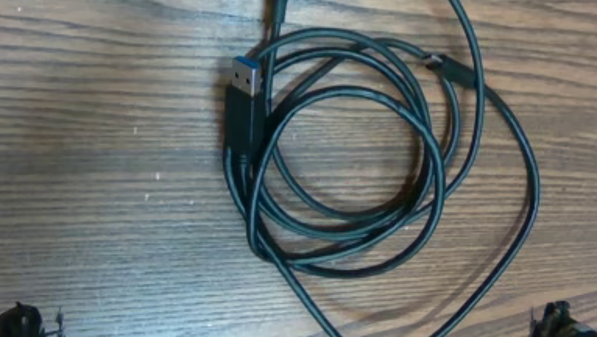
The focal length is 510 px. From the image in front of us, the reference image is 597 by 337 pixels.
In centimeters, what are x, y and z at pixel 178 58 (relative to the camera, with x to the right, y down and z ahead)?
(-5.2, -4.7, 21.7)

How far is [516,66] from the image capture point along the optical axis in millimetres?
260

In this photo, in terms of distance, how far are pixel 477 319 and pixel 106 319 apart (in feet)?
0.663

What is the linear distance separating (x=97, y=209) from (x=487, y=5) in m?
0.208

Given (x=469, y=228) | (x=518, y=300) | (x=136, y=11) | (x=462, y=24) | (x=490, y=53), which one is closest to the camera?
(x=136, y=11)

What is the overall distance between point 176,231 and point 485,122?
0.165m

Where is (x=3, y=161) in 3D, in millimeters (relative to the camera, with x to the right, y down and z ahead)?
(-123, -3, 210)

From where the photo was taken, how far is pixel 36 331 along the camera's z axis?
9.4cm

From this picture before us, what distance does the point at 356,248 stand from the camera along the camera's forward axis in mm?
251

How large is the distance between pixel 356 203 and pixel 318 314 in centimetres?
5.8

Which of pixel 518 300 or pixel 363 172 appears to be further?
pixel 518 300

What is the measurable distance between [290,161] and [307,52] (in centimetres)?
5.2

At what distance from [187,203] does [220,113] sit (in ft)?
0.146

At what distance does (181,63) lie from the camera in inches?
8.59

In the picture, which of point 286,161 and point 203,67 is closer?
point 203,67

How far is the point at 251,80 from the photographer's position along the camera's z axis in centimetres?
19.3

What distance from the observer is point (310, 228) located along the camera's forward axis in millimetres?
244

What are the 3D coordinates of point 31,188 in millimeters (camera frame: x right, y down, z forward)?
(-114, 8, 215)

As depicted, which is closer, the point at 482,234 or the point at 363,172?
the point at 363,172

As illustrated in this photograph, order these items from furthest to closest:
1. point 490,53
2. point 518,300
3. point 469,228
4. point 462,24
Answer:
point 518,300 → point 469,228 → point 490,53 → point 462,24

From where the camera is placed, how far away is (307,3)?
0.225 m

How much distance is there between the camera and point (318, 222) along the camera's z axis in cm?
25.3

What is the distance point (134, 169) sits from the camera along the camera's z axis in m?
0.224
